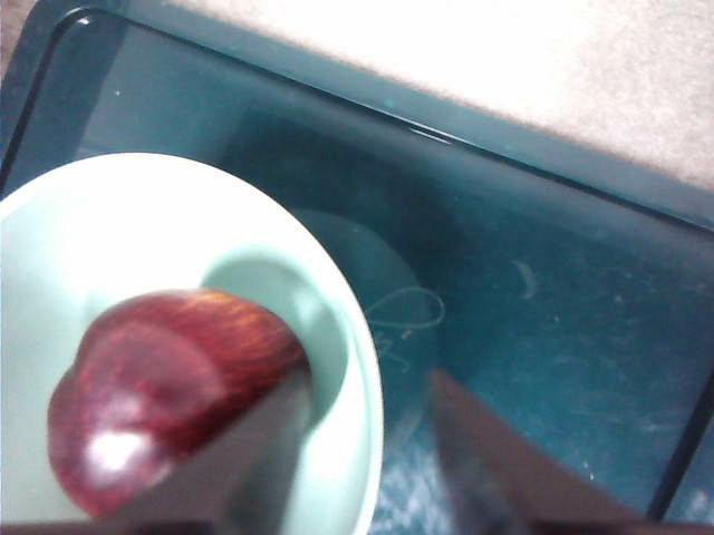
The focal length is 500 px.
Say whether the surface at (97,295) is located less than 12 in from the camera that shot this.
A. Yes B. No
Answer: A. Yes
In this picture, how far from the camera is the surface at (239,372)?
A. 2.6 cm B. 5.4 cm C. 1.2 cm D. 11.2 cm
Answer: D. 11.2 cm
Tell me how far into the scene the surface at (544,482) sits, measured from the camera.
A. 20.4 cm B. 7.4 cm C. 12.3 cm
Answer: B. 7.4 cm
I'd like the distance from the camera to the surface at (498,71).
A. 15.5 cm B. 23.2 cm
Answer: A. 15.5 cm
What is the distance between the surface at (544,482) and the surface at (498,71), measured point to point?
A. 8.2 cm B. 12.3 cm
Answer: B. 12.3 cm
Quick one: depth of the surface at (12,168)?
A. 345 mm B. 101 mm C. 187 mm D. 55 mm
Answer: C. 187 mm
